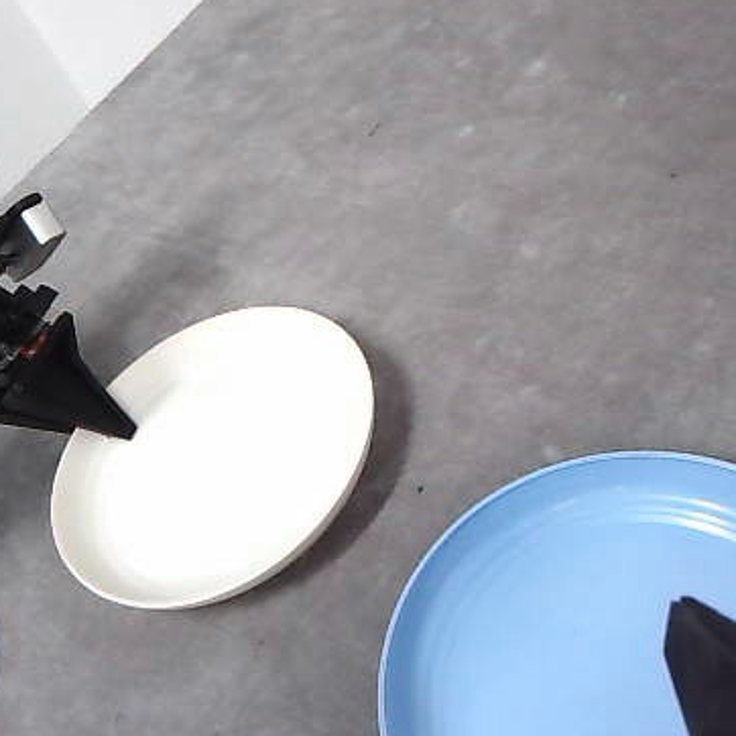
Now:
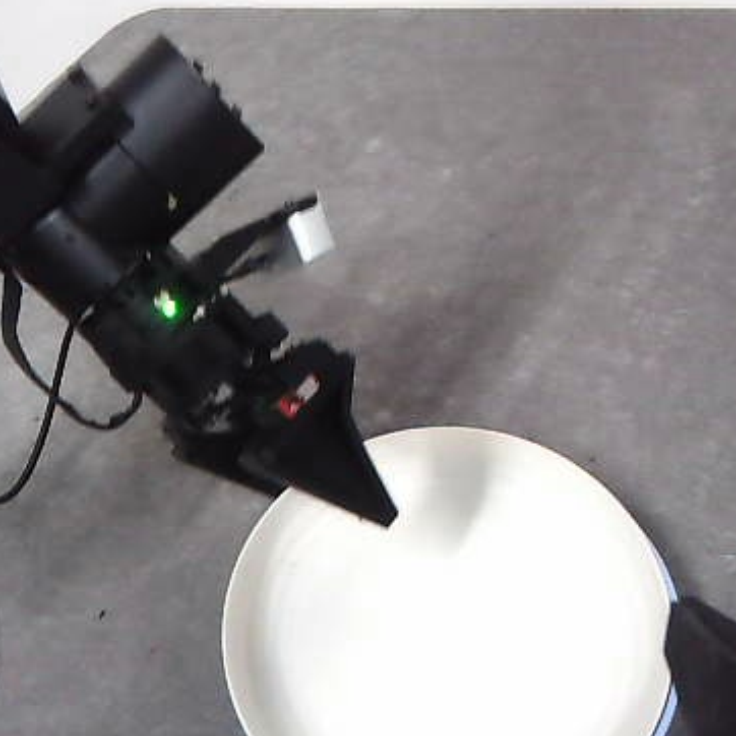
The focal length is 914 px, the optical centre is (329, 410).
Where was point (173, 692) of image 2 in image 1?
[280, 689]
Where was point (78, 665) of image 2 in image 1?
[184, 648]
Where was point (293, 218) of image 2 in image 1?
moved
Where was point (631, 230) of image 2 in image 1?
out of view
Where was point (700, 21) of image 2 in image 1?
out of view
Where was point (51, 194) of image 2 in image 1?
moved
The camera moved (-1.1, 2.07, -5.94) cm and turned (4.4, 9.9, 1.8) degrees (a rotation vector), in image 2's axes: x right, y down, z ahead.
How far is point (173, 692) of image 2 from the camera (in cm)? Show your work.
In image 1: (280, 689)
Lens distortion: small
Corrected for the turn = (280, 689) rotated by (-4.4, -9.9, -1.8) degrees = (125, 780)
Parallax in y = 780 − 692 = 88 px
Pixels from centre = 780 − 410 = 370 px
Depth = (focal length × move down − pixels from centre × move ahead) / parallax = (914 × 2.07 − 370 × (-5.94)) / 88 = (1891.98 − (-2197.8)) / 88 = 4089.78 / 88 = 46.5 cm
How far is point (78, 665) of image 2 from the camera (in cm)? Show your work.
In image 1: (184, 648)
Lens distortion: small
Corrected for the turn = (184, 648) rotated by (-4.4, -9.9, -1.8) degrees = (19, 745)
Parallax in y = 745 − 665 = 80 px
Pixels from centre = 745 − 410 = 335 px
Depth = (focal length × move down − pixels from centre × move ahead) / parallax = (914 × 2.07 − 335 × (-5.94)) / 80 = (1891.98 − (-1989.9)) / 80 = 3881.88 / 80 = 48.5 cm
